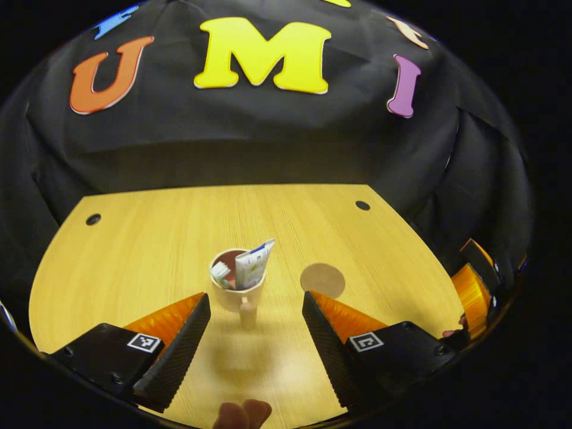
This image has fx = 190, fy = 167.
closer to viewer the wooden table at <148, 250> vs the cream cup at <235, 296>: The cream cup
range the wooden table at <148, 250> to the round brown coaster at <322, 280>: 14 in
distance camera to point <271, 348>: 8 in
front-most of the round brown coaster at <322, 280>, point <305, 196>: The round brown coaster at <322, 280>
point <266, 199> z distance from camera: 20 in
